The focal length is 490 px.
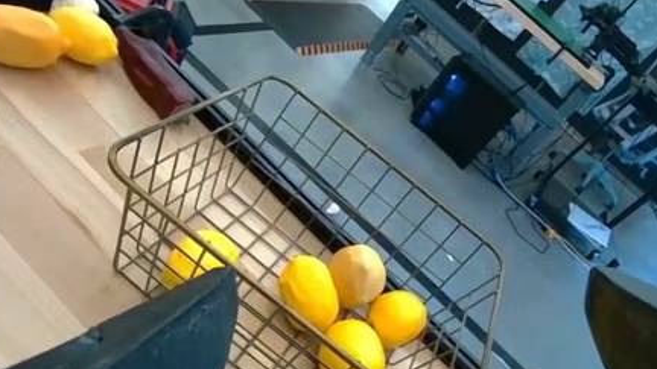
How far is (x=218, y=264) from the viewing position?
15.39 inches

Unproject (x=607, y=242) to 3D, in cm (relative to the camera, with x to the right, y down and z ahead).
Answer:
(169.6, 34.9, 284.9)

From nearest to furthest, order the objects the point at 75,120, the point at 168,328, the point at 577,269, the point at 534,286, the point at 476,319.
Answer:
the point at 168,328, the point at 75,120, the point at 476,319, the point at 534,286, the point at 577,269

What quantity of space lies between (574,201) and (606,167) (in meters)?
0.648

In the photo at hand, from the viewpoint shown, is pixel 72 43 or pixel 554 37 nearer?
pixel 72 43

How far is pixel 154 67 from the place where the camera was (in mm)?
540

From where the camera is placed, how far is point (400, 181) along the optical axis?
8.004 ft

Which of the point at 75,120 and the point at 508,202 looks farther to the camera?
the point at 508,202

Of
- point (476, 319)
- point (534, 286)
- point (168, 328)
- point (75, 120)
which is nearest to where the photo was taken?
point (168, 328)

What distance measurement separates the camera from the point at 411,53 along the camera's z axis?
382.3cm

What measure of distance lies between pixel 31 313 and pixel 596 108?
12.217 ft

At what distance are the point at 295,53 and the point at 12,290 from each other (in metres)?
2.655

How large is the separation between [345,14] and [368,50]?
1.864 ft

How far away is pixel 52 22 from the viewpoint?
0.481 m

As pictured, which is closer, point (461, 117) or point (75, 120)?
point (75, 120)

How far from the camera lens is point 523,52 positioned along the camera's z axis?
3091mm

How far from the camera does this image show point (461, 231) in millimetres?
2396

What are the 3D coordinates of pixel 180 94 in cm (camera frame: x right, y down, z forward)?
(-15.1, -9.2, 52.9)

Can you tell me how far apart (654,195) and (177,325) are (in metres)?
4.120

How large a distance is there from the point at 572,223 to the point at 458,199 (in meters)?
0.805

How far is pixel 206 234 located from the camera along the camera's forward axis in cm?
40.9

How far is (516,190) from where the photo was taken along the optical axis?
3062 millimetres

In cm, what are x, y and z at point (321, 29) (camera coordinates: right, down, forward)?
(-3.5, -101.2, 331.4)
